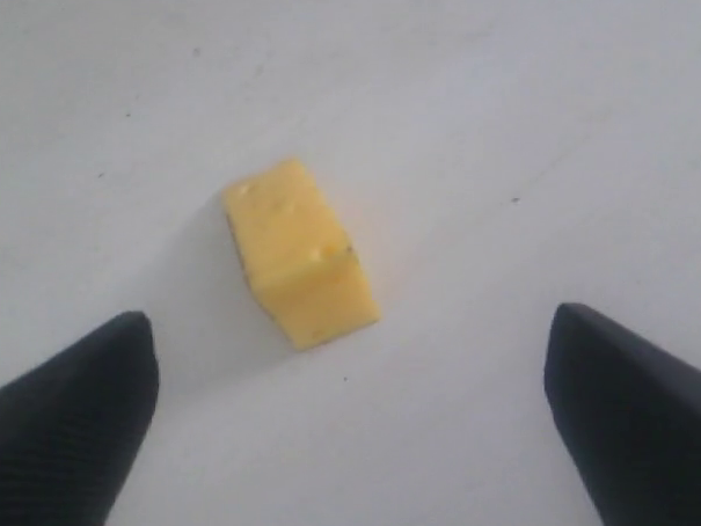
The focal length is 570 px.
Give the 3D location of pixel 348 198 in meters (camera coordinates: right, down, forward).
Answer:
(-0.001, -0.026, 0.225)

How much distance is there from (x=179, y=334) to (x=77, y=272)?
5.0 cm

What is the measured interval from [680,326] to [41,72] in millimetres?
278

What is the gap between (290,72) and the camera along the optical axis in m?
0.240

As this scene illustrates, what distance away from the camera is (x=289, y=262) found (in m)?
0.174

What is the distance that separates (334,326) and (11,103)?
179 millimetres

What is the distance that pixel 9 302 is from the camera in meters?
0.228

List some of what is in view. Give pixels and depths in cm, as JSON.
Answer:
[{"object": "yellow sponge", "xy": [298, 255], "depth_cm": 17.6}]

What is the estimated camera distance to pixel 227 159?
0.234 meters

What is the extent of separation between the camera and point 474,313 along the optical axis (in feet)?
0.690

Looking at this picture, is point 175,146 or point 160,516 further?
point 175,146

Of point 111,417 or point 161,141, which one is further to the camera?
point 161,141

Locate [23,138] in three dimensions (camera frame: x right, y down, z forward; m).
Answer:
(-0.140, -0.053, 0.245)

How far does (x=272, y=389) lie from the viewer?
21.1 centimetres

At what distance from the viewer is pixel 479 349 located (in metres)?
0.208

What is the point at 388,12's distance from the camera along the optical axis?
242mm

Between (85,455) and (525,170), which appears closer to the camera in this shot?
(85,455)

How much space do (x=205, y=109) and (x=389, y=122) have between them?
0.078 metres
